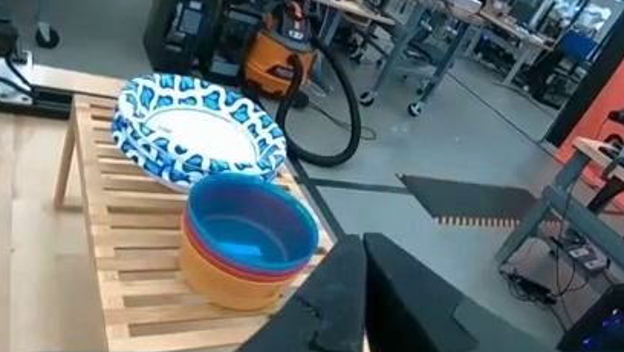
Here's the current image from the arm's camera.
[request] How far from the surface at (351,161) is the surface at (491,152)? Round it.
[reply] About 1.9 m apart.
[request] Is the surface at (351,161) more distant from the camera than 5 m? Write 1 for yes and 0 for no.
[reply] 0
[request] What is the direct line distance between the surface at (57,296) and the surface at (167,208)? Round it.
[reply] Estimated: 0.2 m.
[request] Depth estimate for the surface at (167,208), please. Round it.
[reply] It's 0.5 m away.
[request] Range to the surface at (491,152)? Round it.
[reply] About 4.5 m.
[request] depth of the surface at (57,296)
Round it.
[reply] 0.6 m, roughly.
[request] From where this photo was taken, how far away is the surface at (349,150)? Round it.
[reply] Somewhere near 3.1 m.
